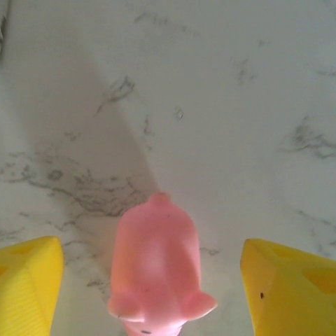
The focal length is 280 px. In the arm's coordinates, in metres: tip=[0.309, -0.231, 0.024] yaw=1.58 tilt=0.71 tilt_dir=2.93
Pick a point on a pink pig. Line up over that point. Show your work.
Pink pig: at (154, 269)
Spot straight below the gripper: (152, 251)
Error right in the image ≈ -0.002 m
Error up in the image ≈ -0.003 m
Image right, in the arm's axes = (cos(yaw), sin(yaw)) = (cos(1.58), sin(1.58)) = (-0.009, 1.000)
Image up, in the arm's axes = (-sin(yaw), cos(yaw)) = (-1.000, -0.009)
Move = error right · image right + error up · image up = -0.002 · (-0.009, 1.000) + (-0.003) · (-1.000, -0.009) = (0.003, -0.002) m
Goal = tip + move = (0.309, -0.231) + (0.003, -0.002) = (0.312, -0.233) m
Length of the move = √(0.003² + (-0.002)²) = 0.004 m
Already lined up (within 0.02 m)? 0.004 < 0.02, so yes
